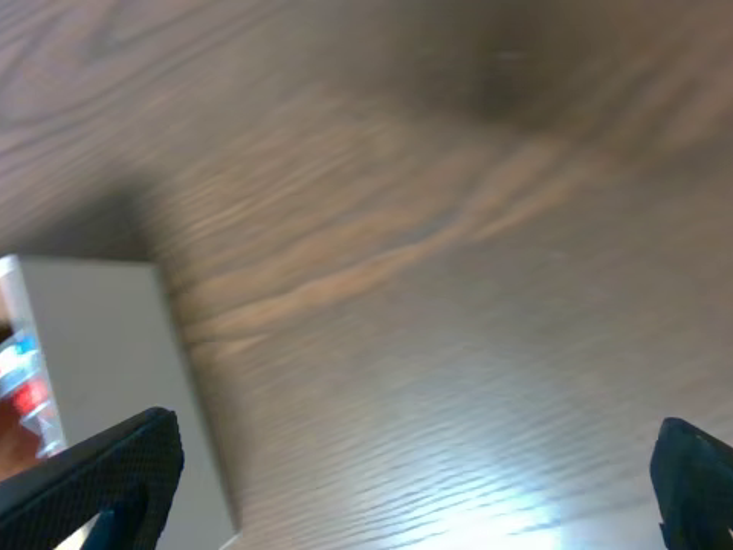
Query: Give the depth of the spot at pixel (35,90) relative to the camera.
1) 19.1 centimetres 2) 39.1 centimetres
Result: 2) 39.1 centimetres
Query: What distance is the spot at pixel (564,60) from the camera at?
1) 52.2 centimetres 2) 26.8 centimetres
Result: 2) 26.8 centimetres
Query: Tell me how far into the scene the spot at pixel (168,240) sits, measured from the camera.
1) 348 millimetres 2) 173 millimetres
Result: 1) 348 millimetres
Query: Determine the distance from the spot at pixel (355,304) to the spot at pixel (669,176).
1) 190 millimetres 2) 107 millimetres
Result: 1) 190 millimetres
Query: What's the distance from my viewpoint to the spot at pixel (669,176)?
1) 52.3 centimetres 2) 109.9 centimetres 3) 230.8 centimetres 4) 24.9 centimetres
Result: 4) 24.9 centimetres
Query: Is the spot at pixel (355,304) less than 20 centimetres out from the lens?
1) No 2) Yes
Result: 1) No
